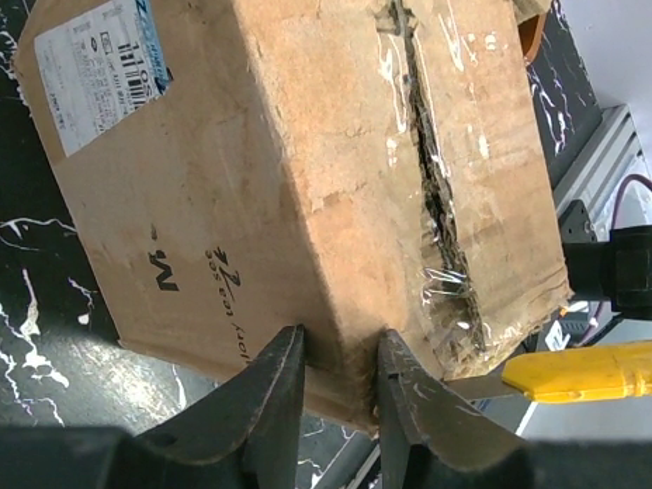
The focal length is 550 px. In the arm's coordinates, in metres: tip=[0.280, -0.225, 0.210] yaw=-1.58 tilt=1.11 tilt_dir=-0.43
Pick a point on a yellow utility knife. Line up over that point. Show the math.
Yellow utility knife: at (626, 370)
Going straight down, the gripper lands at: (157, 330)
Error right in the picture: about 0.042 m
Error up in the picture: about -0.007 m
Picture right, in the arm's axes = (cos(yaw), sin(yaw)) = (cos(-1.58), sin(-1.58)) = (-0.009, -1.000)
Picture up, in the arm's axes = (-sin(yaw), cos(yaw)) = (1.000, -0.009)
Move = error right * picture right + error up * picture up = 0.042 * (-0.009, -1.000) + (-0.007) * (1.000, -0.009) = (-0.007, -0.042) m
Target = tip + move = (0.280, -0.225) + (-0.007, -0.042) = (0.273, -0.267) m
Distance to move = sqrt((-0.007)^2 + (-0.042)^2) = 0.043 m
Lined up already (within 0.02 m)? 0.043 >= 0.02, so no
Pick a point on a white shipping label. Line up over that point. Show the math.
White shipping label: at (101, 47)
Going straight down, the gripper lands at: (157, 330)
Error right in the picture: about -0.050 m
Error up in the picture: about 0.090 m
Picture right, in the arm's axes = (cos(yaw), sin(yaw)) = (cos(-1.58), sin(-1.58)) = (-0.009, -1.000)
Picture up, in the arm's axes = (-sin(yaw), cos(yaw)) = (1.000, -0.009)
Move = error right * picture right + error up * picture up = -0.050 * (-0.009, -1.000) + 0.090 * (1.000, -0.009) = (0.090, 0.049) m
Target = tip + move = (0.280, -0.225) + (0.090, 0.049) = (0.370, -0.176) m
Distance to move = sqrt(0.090^2 + 0.049^2) = 0.102 m
Lined up already (within 0.02 m)? 0.102 >= 0.02, so no
